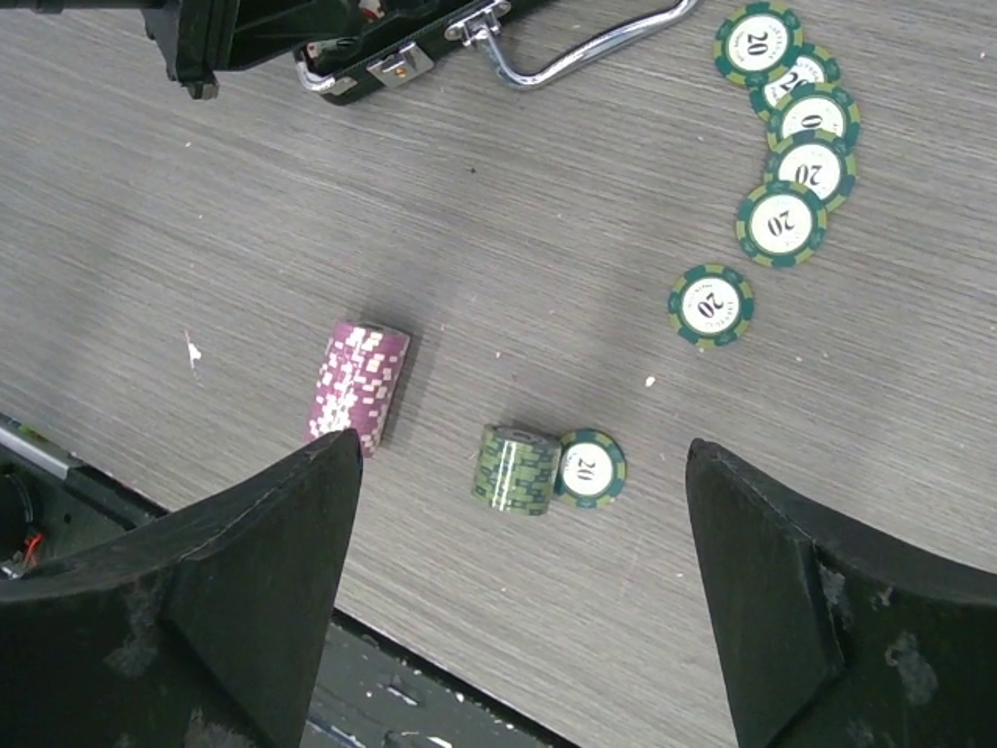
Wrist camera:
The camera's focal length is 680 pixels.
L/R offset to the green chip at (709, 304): Right 8.8 centimeters
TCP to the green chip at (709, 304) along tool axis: 15.1 centimeters
